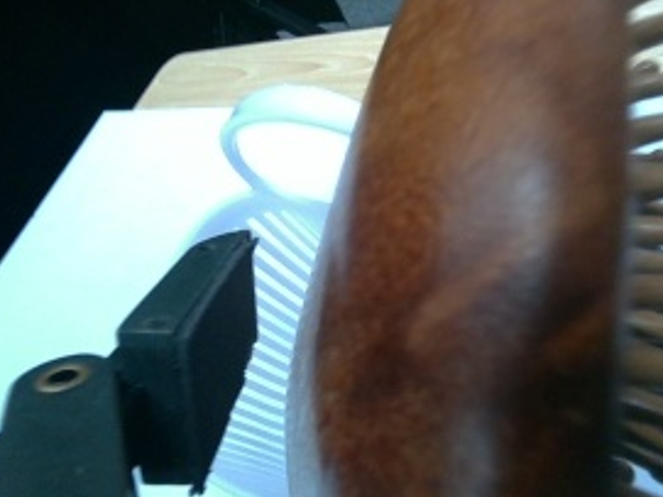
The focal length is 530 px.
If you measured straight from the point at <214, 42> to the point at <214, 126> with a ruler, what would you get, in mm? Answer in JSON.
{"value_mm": 1119}
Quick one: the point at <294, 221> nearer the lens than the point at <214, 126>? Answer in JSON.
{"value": true}
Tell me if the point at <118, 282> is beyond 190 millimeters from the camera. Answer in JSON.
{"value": true}
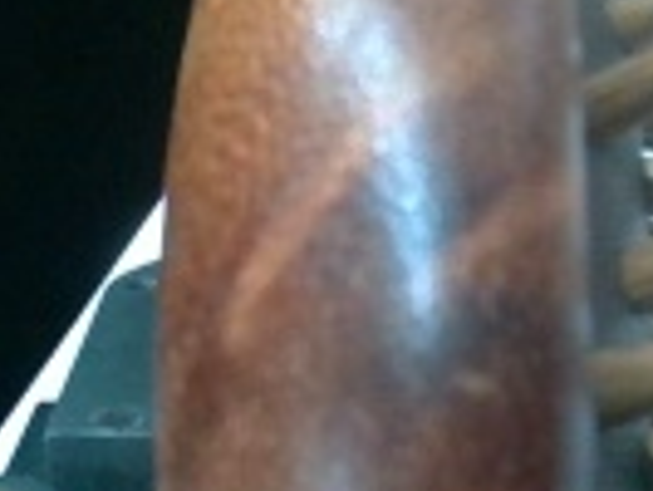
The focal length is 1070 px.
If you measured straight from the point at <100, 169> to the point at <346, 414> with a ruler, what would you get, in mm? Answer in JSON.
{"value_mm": 1314}
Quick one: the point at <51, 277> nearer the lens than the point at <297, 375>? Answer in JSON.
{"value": false}
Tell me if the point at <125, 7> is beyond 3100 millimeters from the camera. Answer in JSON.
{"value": false}
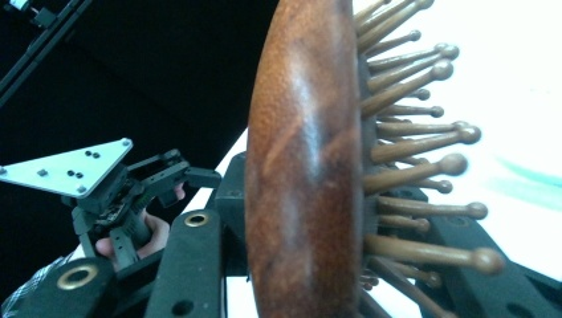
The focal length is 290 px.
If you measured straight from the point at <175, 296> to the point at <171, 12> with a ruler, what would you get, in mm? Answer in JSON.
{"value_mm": 1154}
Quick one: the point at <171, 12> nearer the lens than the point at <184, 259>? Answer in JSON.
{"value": false}
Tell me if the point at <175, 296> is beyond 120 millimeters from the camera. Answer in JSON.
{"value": false}
